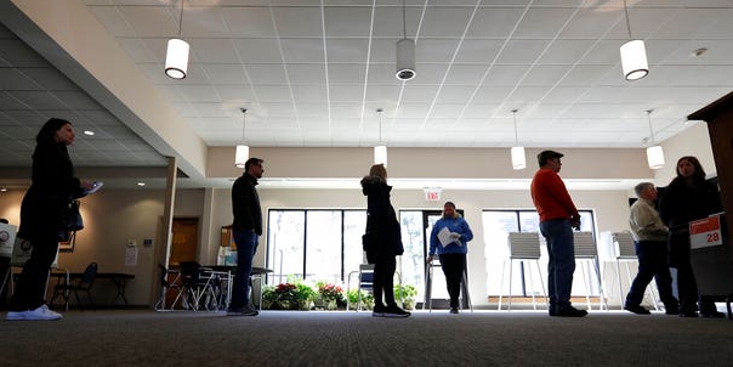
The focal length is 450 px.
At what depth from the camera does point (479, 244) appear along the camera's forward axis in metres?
8.56

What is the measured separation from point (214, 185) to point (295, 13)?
5105 millimetres

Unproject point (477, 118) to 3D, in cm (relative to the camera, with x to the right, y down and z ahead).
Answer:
(171, -100, 697)

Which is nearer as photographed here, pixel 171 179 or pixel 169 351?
pixel 169 351

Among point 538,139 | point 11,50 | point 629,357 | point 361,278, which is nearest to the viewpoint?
point 629,357

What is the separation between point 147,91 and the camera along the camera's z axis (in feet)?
18.4

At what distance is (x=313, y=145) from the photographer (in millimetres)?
8225

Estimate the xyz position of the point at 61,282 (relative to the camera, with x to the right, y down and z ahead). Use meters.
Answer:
(-5.74, 1.86, 8.51)

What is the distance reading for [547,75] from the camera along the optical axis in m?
5.61

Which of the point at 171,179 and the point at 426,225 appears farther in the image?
the point at 426,225

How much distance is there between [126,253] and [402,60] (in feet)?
24.0

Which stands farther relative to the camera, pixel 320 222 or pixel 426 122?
pixel 320 222

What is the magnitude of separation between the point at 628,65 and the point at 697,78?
244 cm

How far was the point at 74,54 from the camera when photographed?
404cm

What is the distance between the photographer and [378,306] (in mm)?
3409

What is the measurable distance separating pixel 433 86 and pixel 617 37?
210 cm

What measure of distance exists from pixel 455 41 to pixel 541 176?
196cm

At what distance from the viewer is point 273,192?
8.80 m

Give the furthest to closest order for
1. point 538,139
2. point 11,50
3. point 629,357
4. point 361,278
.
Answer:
point 538,139
point 361,278
point 11,50
point 629,357

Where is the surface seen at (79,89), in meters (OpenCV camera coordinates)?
(-3.15, -1.03, 4.97)

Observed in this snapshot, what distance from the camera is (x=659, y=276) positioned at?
385cm

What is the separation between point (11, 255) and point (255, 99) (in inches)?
139

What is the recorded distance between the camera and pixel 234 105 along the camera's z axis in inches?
252
